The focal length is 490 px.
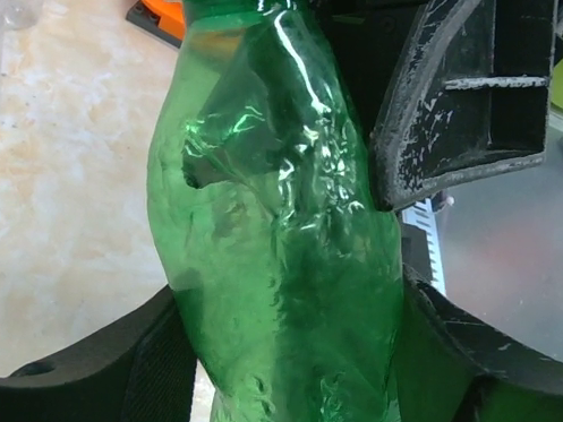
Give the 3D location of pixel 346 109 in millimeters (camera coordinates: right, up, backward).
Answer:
(13, 21, -99)

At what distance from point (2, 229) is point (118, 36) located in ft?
0.76

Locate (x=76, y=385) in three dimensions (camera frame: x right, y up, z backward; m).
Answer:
(-0.026, -0.022, -0.062)

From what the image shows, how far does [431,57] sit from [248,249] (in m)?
0.06

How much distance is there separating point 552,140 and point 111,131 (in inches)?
26.69

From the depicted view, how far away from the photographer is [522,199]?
2.027 feet

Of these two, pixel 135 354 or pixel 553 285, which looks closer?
pixel 135 354

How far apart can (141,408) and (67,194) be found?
30.5 centimetres

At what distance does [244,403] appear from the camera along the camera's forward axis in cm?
11.2

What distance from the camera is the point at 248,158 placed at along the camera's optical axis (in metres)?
0.09

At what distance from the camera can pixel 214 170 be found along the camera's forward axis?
9.7 cm

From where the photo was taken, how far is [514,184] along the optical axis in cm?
62.8

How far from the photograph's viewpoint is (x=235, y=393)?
11.3 cm

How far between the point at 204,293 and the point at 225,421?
0.120ft

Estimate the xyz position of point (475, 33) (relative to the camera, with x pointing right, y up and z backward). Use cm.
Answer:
(5.2, 4.8, -12.9)

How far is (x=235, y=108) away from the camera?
96 millimetres

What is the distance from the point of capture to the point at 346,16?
17.5 cm

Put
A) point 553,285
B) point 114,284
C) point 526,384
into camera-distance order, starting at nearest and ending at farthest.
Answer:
1. point 526,384
2. point 114,284
3. point 553,285

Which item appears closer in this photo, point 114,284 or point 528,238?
point 114,284

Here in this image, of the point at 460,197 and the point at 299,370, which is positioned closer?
the point at 299,370

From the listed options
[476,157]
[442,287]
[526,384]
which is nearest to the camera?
[526,384]

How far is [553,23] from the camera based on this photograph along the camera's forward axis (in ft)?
0.44

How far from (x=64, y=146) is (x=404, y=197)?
33.4 cm
